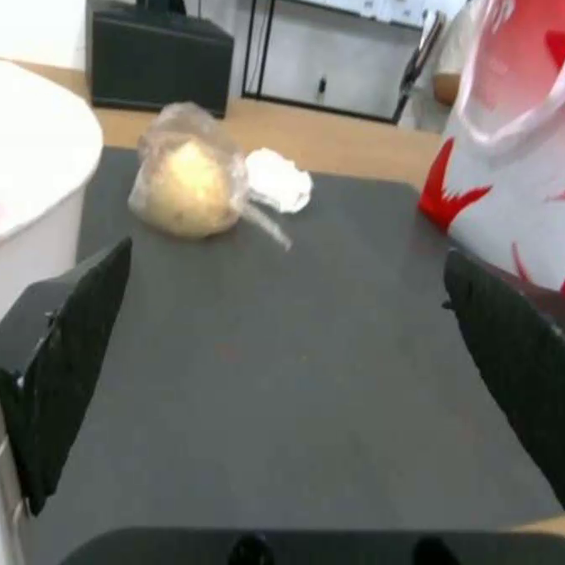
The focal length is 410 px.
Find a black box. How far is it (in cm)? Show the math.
Location: (152, 61)
Endpoints: (86, 50), (231, 62)
Size in the image = √((231 - 86)² + (62 - 50)²) = 145 px
True size ≈ 20.3 cm
Depth = focal length · true size / size in the image = 410 · 20.3 / 145 = 57.4 cm
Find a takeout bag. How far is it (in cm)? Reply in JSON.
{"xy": [542, 180], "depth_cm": 35.2}
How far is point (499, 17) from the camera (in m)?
0.37
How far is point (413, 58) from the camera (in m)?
2.47
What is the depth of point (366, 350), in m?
0.31
